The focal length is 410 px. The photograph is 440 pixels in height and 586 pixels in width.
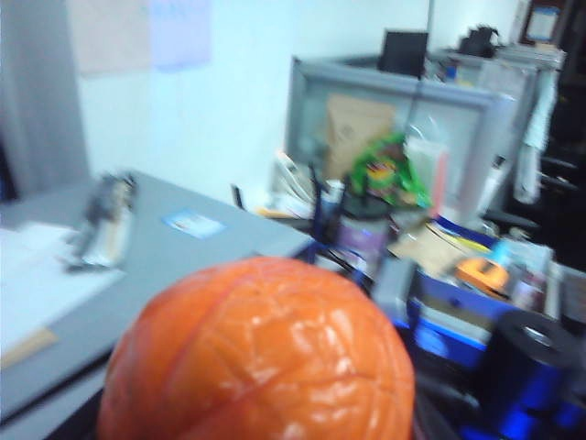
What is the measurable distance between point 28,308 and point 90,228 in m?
0.128

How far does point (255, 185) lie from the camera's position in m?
1.127

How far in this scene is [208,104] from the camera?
0.879 m

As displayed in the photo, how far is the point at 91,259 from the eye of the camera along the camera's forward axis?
1.275 ft

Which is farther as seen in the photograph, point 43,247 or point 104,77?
point 104,77

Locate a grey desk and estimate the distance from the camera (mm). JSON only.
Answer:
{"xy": [173, 242], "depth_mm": 446}

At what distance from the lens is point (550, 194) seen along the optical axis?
2.278 metres

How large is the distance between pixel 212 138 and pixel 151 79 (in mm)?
212

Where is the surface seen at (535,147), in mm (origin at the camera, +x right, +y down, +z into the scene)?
(1177, -371, 2100)

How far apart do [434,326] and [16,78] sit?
0.867 meters

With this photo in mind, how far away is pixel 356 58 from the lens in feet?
5.091

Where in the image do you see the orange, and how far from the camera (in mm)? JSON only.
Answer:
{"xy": [261, 352], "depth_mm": 67}

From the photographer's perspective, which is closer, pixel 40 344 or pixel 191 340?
pixel 191 340

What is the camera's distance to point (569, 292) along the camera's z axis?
838 mm

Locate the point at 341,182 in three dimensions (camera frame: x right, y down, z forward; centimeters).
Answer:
(10.7, -10.1, 110.2)

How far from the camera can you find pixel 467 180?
3.616 feet

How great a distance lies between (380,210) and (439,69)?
1.416 meters

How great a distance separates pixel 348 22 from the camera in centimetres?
161.8

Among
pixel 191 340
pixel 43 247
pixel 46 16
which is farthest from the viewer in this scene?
pixel 46 16
